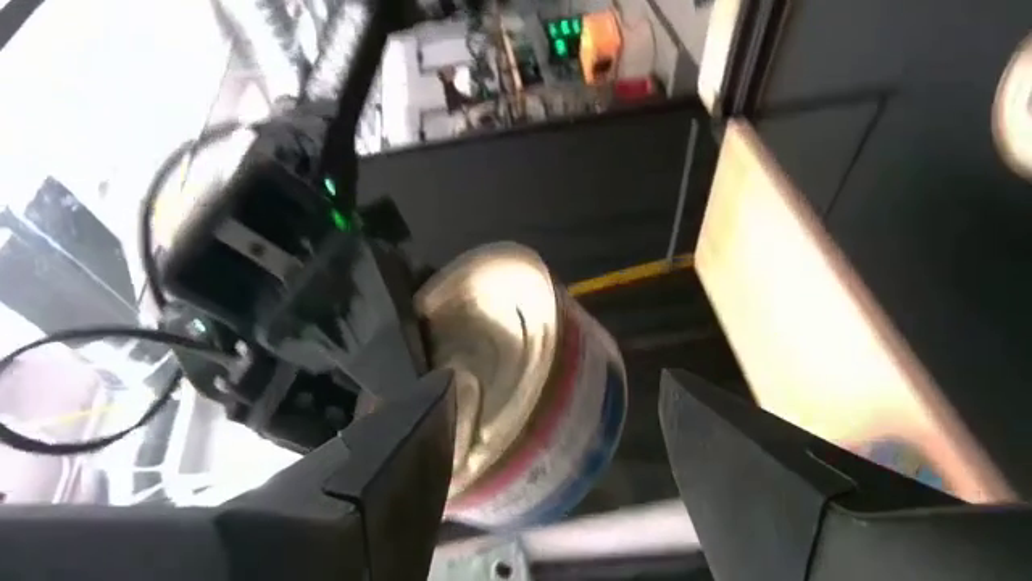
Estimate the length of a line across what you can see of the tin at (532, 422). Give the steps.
Actual size ≈ 8.7 cm
Edge pixels: (507, 243), (546, 521)
Size in the image = √((546 − 507)² + (521 − 243)²) = 281 px
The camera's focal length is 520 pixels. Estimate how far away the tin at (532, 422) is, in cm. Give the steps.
Distance from the camera = focal length × actual size ÷ size in the image = 520 × 8.7 ÷ 281 = 16.1 cm
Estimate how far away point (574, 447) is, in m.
0.154
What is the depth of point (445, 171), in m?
2.017
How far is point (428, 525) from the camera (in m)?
0.080
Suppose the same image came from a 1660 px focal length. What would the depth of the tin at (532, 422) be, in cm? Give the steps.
Distance from the camera = focal length × actual size ÷ size in the image = 1660 × 8.7 ÷ 281 = 51.4 cm
